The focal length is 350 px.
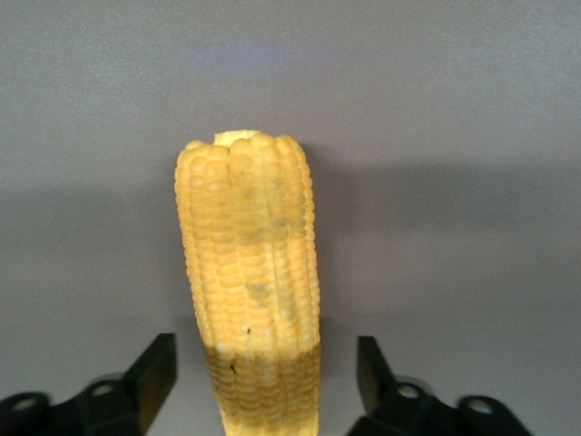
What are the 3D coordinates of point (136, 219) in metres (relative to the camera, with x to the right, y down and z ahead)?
(-0.072, 0.000, 0.160)

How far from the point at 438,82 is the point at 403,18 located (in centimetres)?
2.9

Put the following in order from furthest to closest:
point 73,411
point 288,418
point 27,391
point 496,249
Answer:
point 27,391
point 496,249
point 288,418
point 73,411

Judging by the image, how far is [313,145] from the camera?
151 mm

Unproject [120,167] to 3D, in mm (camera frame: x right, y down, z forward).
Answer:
(-76, -23, 155)

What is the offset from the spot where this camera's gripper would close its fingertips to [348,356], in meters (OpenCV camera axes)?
(0.039, 0.009, 0.012)

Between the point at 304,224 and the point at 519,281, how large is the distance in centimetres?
11.3

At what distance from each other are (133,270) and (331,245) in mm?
94

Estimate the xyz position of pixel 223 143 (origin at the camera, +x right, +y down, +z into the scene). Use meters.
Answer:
(-0.024, -0.026, 0.121)

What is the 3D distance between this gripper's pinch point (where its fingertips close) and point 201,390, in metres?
0.05

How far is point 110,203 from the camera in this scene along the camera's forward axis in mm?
159

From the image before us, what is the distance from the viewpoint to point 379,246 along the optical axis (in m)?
0.16

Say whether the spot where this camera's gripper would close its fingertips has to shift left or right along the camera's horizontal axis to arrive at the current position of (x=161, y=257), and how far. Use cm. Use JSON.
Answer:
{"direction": "left", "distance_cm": 5.1}

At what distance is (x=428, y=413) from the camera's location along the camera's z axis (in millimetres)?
101

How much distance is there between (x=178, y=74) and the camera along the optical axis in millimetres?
145

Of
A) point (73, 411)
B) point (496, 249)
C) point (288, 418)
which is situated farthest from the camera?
point (496, 249)

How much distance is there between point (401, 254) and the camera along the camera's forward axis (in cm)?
16.2

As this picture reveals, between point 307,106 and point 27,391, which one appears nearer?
point 307,106

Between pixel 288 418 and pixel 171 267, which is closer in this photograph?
pixel 288 418

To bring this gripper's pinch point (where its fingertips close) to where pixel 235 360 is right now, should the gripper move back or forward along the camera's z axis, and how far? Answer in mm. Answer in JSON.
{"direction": "back", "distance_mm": 34}

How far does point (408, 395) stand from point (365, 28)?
0.439 ft

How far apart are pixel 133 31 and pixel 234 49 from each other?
41 millimetres

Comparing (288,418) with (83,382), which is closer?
(288,418)

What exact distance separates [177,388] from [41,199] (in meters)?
0.11

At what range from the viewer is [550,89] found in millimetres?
144

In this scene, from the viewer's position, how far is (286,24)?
14.0 centimetres

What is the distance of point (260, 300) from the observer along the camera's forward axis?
12.2 centimetres
